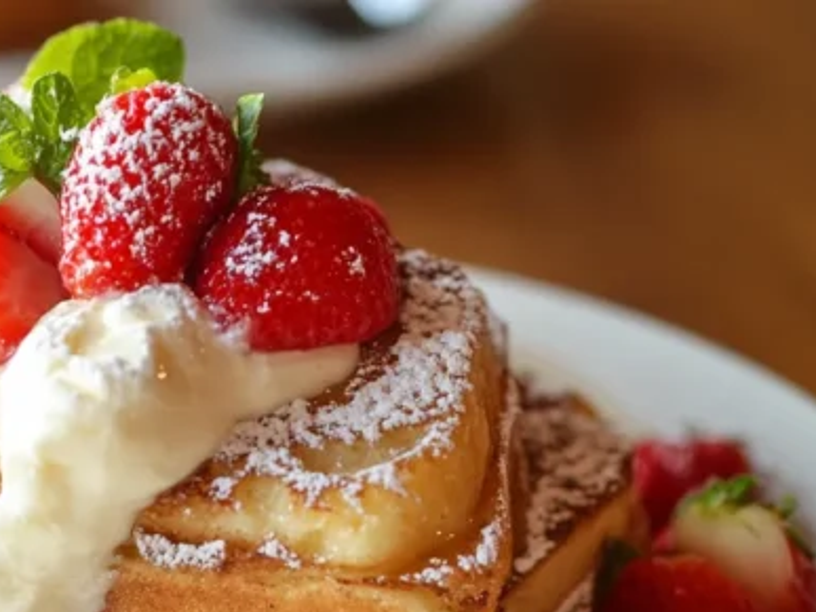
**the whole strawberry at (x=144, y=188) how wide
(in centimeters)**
Around 2 cm across.

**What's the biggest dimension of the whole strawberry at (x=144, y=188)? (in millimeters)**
31 mm or so.

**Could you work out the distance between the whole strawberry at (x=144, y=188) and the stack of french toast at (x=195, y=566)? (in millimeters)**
I'd say 50 mm.

